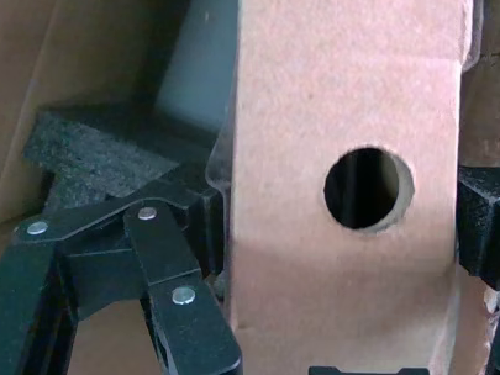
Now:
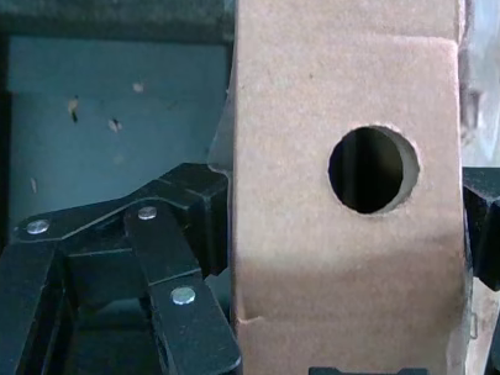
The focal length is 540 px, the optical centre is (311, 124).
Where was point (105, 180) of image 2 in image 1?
hidden
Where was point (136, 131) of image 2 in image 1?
hidden
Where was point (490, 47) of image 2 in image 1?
out of view
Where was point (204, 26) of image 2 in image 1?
out of view
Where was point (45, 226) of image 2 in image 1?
on the gripper
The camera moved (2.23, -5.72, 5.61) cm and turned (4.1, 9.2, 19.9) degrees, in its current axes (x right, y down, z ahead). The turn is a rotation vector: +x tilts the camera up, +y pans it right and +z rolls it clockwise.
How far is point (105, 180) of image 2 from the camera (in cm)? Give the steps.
In image 1: hidden, so can't triangulate
Depth by eye ≈ 40.9 cm
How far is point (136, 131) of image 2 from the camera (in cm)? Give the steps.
In image 1: hidden, so can't triangulate
Depth by eye ≈ 40.9 cm
